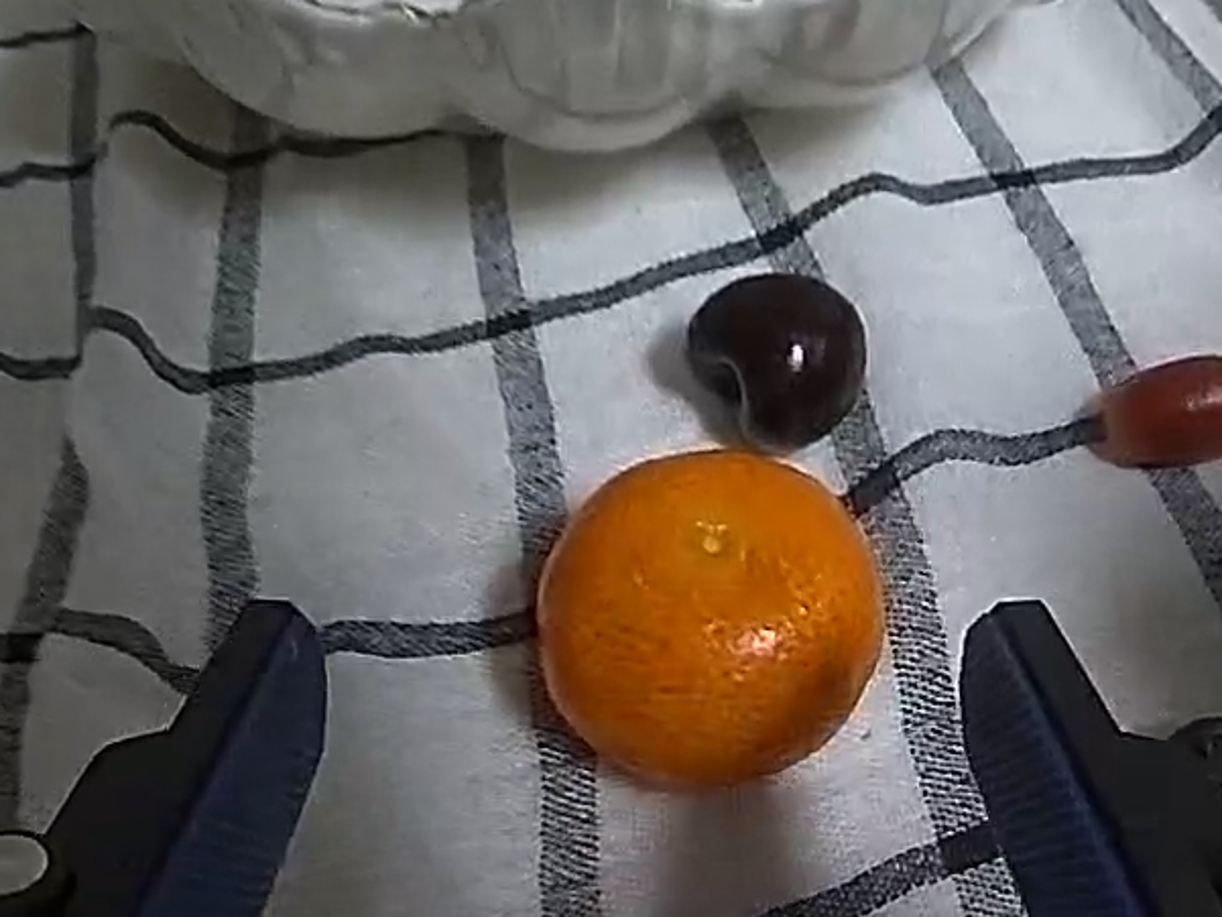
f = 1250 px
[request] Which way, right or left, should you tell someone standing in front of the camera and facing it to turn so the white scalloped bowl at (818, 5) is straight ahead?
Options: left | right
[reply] left
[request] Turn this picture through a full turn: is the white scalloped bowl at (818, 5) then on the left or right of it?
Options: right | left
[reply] right
